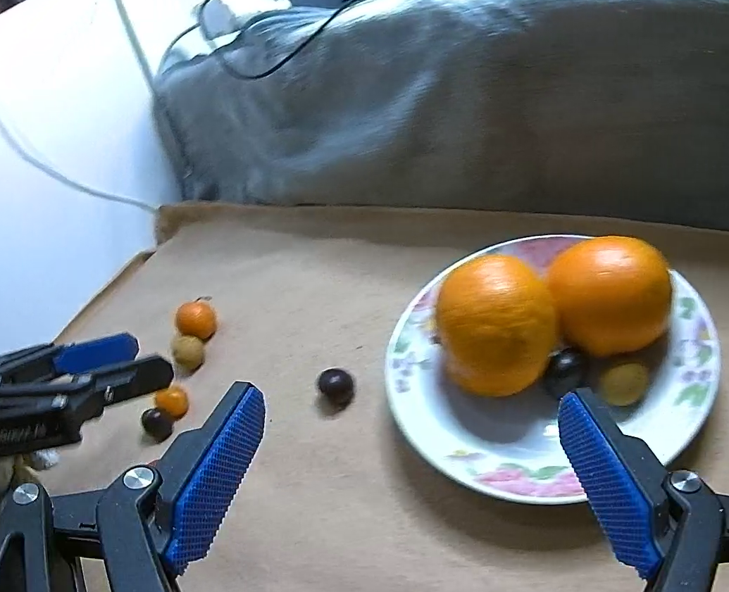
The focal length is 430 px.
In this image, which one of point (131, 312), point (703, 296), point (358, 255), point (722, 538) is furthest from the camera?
point (131, 312)

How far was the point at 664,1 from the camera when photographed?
16.0 cm

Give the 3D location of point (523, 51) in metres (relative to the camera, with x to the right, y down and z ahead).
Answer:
(0.096, -0.152, 0.226)

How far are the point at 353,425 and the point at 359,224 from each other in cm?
20.9

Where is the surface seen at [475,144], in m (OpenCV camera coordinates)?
(0.077, -0.107, 0.287)

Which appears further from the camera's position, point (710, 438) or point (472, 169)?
point (472, 169)

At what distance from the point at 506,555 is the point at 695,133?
26.6 centimetres

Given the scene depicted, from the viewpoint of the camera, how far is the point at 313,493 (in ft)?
0.730

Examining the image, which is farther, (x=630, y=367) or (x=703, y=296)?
(x=703, y=296)

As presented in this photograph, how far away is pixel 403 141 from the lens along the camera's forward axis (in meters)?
0.313

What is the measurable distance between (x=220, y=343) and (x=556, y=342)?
0.264 metres

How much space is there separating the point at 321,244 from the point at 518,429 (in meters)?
0.258

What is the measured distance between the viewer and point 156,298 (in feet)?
1.460

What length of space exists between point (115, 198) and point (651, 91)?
571 mm

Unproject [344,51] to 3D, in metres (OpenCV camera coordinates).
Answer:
(-0.019, -0.191, 0.303)

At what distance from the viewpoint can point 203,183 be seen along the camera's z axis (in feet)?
1.720

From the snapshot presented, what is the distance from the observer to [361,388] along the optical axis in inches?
10.60

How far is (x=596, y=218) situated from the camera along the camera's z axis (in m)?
0.283

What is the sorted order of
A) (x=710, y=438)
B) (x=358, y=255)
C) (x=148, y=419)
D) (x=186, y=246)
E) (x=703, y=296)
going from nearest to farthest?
(x=710, y=438)
(x=703, y=296)
(x=148, y=419)
(x=358, y=255)
(x=186, y=246)

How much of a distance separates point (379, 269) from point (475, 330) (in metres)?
0.168

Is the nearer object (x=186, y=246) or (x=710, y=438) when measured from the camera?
(x=710, y=438)

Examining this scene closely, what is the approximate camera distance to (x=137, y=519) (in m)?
0.063

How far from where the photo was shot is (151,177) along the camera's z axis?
0.521 meters
